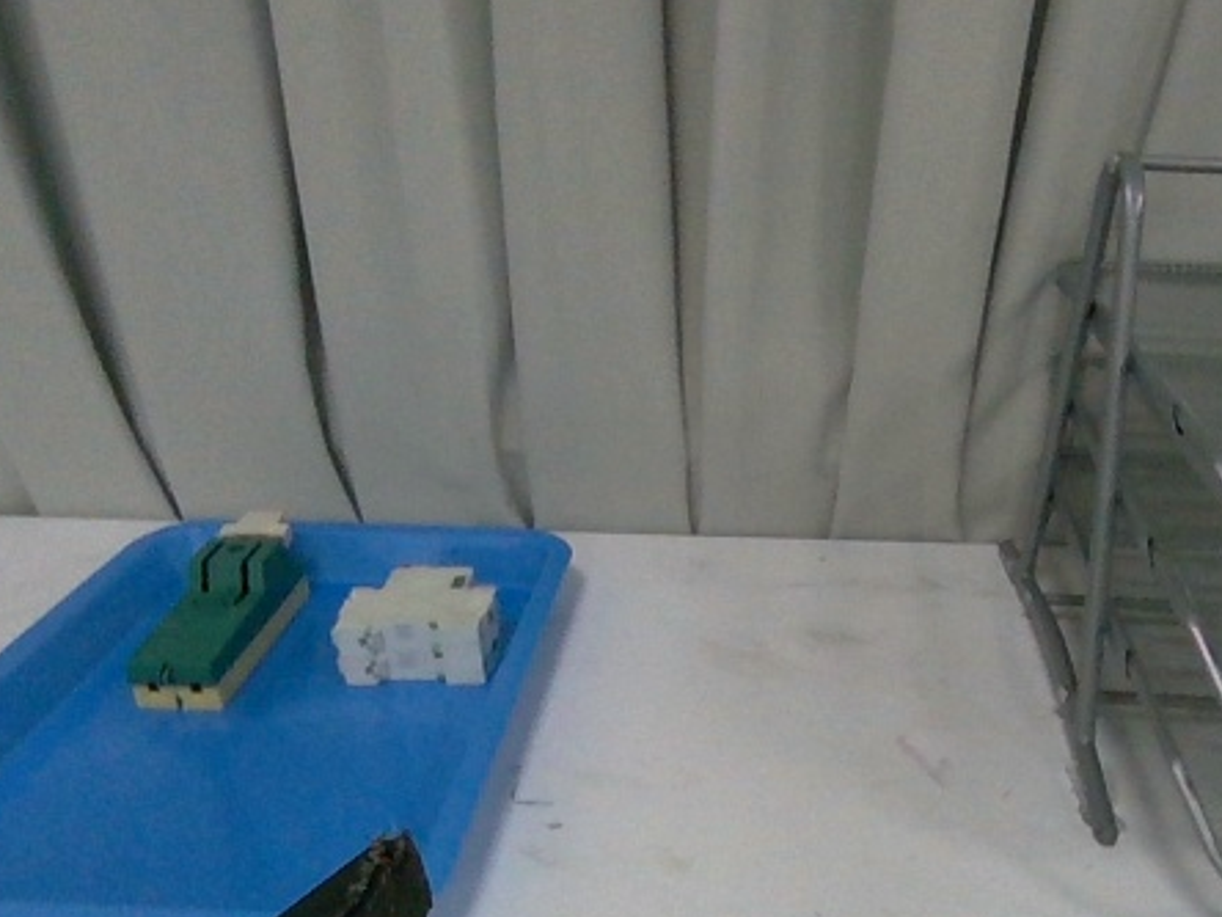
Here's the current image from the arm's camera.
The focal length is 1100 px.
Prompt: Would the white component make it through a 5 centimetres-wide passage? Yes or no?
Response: no

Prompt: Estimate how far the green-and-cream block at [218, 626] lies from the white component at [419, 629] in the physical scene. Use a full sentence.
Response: Going straight from the white component to the green-and-cream block covers 11.1 centimetres.

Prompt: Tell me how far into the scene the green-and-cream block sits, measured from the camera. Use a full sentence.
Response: The depth of the green-and-cream block is 58.5 centimetres.

